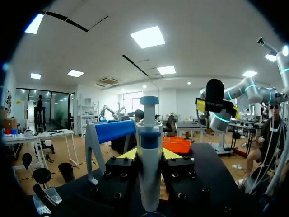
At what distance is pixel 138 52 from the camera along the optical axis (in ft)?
7.061

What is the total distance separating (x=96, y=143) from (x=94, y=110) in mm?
5220

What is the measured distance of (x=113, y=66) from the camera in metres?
2.813

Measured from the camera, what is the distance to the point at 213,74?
3.181m

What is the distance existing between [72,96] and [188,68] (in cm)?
607.5

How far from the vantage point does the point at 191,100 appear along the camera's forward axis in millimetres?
5129

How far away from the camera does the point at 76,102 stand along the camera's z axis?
3731mm

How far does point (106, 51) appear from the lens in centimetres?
191.9

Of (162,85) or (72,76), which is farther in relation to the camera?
(162,85)

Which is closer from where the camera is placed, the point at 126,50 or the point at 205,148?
the point at 205,148

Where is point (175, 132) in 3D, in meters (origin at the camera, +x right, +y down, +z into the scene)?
(1.144, 0.826, 4.004)

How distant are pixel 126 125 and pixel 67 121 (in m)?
5.915

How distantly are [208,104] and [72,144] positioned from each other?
366.8 centimetres

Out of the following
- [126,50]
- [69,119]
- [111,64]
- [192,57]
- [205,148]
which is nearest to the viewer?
[205,148]

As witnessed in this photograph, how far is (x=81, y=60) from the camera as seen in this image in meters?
2.033

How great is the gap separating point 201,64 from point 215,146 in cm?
261.8

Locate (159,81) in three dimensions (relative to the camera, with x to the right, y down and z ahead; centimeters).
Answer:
(48.7, -149.6, 443.1)

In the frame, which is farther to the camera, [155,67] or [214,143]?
[155,67]

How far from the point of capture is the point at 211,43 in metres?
1.448

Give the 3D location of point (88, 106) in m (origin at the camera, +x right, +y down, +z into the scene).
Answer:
(-3.144, -0.325, 4.248)

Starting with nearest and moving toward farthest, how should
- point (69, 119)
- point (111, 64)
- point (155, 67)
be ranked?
point (111, 64) < point (155, 67) < point (69, 119)

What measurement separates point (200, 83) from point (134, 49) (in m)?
3.633

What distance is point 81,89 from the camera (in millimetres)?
3908
